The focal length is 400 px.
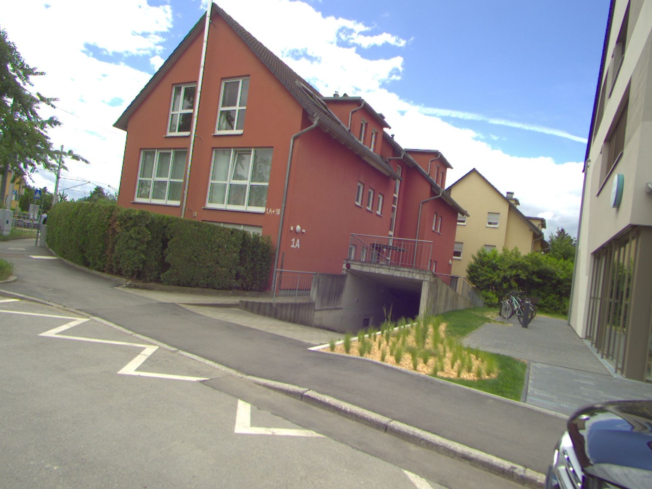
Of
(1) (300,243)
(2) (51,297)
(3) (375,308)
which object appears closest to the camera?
(2) (51,297)

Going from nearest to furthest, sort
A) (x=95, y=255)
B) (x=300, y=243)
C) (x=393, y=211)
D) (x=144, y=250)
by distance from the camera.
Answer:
(x=144, y=250)
(x=95, y=255)
(x=300, y=243)
(x=393, y=211)

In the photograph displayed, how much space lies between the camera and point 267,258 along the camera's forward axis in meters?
13.5

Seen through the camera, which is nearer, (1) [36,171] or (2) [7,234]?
(2) [7,234]

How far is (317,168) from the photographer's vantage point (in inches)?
581

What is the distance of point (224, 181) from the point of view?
15.7 m

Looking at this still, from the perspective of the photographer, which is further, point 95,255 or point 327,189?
point 327,189

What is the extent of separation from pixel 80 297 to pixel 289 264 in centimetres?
671

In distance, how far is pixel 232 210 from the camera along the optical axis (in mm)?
14804

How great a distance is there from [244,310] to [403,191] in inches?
567

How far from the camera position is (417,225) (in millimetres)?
22364

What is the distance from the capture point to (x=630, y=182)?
24.8 feet

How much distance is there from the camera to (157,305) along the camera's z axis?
27.9 feet

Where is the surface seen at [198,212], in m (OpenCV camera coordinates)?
(-4.85, -1.16, 15.70)

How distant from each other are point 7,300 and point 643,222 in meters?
11.2

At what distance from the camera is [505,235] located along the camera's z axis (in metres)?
31.8

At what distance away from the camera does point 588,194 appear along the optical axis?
1620 centimetres

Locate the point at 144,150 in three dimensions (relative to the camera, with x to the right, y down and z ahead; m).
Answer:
(-7.75, -3.88, 17.77)

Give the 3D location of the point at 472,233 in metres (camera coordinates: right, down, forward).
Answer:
(12.26, -0.87, 33.01)

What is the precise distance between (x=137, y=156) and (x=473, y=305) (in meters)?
17.4

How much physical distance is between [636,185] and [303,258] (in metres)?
10.0

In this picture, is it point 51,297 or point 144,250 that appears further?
point 144,250

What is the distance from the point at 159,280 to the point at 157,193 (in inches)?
285
